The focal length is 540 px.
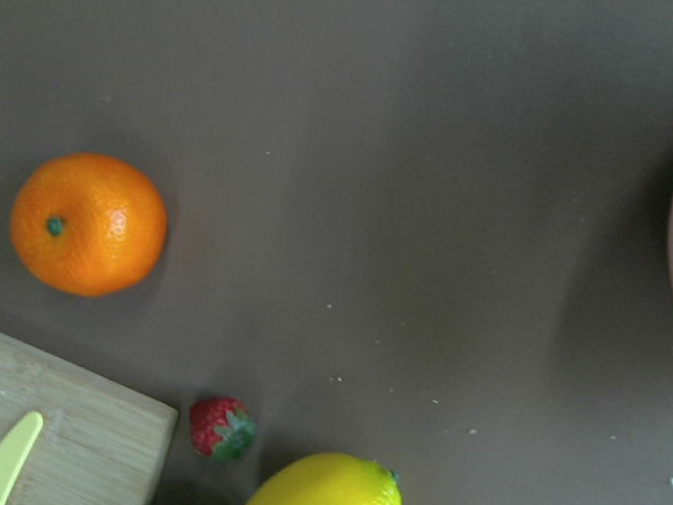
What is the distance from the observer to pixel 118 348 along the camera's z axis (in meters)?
0.310

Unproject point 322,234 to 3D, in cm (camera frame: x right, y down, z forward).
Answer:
(-0.8, -1.0, 29.1)

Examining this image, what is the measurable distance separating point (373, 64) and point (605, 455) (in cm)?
23.4

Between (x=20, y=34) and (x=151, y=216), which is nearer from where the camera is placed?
(x=151, y=216)

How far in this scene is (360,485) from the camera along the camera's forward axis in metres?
0.250

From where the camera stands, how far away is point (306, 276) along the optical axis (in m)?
0.293

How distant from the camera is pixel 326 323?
292 mm

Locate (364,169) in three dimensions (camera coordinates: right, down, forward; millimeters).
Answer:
(15, -44, 286)

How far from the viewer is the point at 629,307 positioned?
26.7cm

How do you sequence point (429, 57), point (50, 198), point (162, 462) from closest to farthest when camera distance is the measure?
point (50, 198), point (429, 57), point (162, 462)

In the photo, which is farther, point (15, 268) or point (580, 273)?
point (15, 268)

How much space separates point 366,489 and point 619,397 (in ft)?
0.442

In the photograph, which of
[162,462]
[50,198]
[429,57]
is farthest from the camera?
[162,462]

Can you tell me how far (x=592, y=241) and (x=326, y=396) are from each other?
0.160 meters

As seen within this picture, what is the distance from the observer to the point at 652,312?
0.266 m

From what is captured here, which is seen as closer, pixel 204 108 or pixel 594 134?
pixel 594 134

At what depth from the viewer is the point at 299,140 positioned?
29.1 centimetres

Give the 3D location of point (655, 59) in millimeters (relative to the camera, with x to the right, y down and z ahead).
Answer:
(155, -94, 262)

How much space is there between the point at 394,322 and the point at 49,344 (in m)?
0.205

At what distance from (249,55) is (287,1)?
0.035 metres

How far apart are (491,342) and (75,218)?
0.214m

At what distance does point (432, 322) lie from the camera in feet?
0.928

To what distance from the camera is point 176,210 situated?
0.303m
